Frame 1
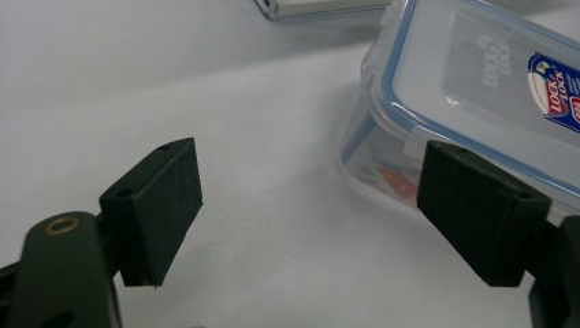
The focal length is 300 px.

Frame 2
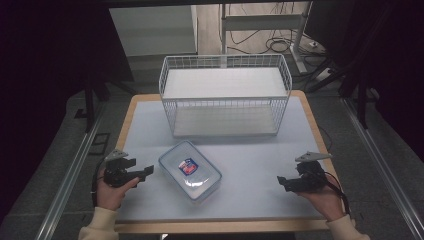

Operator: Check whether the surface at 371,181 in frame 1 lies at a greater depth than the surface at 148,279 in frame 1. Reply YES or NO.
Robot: YES
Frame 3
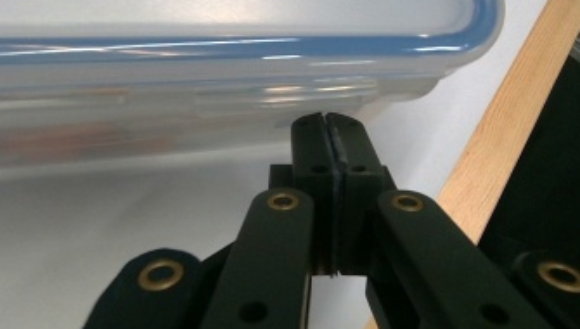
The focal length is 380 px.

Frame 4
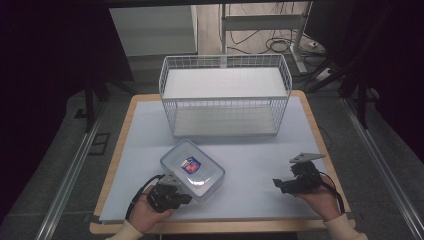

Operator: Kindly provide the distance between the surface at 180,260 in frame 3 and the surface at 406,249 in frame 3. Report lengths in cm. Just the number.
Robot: 3.8
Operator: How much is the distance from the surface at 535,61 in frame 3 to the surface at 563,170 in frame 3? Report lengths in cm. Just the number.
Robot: 13.0
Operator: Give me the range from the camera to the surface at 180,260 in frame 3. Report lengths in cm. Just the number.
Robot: 6.5
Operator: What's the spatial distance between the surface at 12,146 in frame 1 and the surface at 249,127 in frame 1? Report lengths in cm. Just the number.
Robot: 11.4
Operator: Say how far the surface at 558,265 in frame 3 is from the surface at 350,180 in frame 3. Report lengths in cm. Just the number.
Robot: 4.0
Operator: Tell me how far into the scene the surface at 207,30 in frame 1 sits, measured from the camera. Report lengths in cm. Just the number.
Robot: 21.0
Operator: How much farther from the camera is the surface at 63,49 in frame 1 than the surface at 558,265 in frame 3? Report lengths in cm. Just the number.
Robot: 11.1
